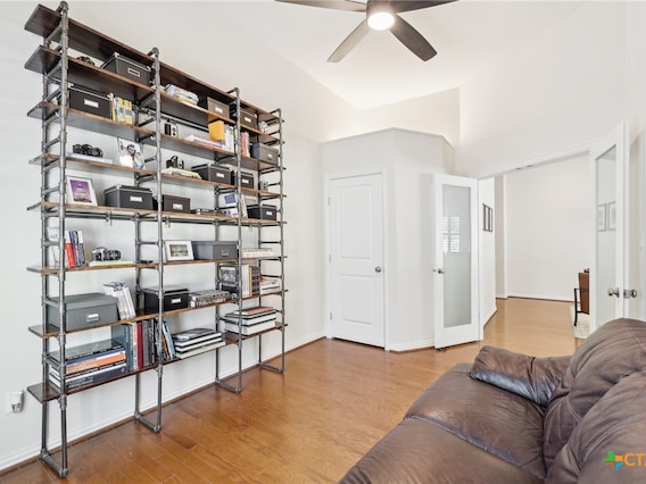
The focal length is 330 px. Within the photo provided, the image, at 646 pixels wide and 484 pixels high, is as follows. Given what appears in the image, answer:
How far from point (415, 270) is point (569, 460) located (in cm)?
301

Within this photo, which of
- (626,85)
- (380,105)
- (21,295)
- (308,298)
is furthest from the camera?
(380,105)

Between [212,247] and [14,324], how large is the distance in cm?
121

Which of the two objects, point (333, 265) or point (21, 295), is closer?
point (21, 295)

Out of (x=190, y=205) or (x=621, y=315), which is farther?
(x=190, y=205)

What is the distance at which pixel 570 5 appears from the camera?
115 inches

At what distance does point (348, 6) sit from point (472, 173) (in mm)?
2757

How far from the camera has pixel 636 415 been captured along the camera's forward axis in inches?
31.2

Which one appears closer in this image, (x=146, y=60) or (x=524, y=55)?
(x=146, y=60)

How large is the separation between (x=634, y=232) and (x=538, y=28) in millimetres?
2341

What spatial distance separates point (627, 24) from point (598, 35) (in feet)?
1.26

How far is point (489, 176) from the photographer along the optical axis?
13.3 ft

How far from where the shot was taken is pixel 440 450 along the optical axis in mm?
1168

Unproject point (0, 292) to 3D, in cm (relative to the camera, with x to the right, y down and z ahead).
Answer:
(-183, 29, 196)

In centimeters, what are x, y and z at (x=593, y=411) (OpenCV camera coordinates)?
(81, 51, 95)

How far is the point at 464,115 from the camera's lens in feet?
14.4

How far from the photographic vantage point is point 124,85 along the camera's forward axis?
2.24 metres

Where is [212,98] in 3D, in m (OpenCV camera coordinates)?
(-0.94, -1.23, 2.86)

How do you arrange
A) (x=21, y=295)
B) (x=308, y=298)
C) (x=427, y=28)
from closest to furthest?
(x=21, y=295), (x=427, y=28), (x=308, y=298)

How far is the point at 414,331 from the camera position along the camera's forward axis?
3848 millimetres

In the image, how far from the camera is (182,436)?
2.23m

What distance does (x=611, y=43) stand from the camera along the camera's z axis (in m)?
2.74

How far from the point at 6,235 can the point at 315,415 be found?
2248mm
